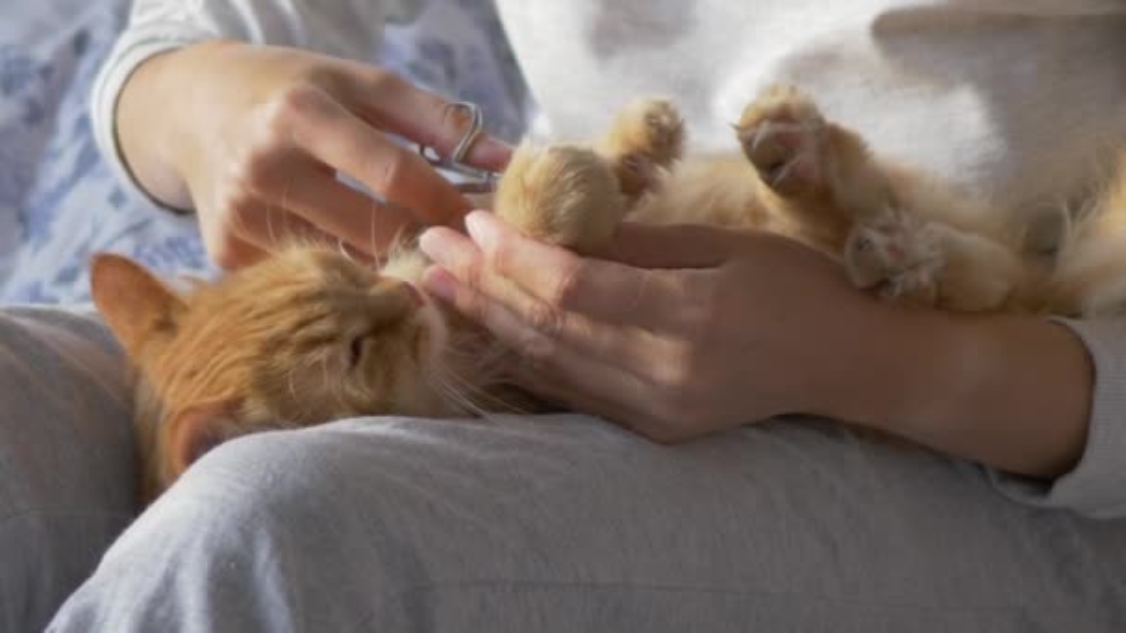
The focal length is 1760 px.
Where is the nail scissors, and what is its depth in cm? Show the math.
Position in the image: (462, 150)
Opposite edges: (458, 102), (469, 193)
Span in pixels = sqrt((469 - 458)^2 + (193 - 102)^2) = 92 px
Actual span: about 3.3 cm
Depth = focal length * actual span / span in pixels = 1760 * 3.3 / 92 = 63.1 cm
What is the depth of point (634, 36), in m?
0.685
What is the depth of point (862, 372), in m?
0.562
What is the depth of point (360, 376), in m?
0.581
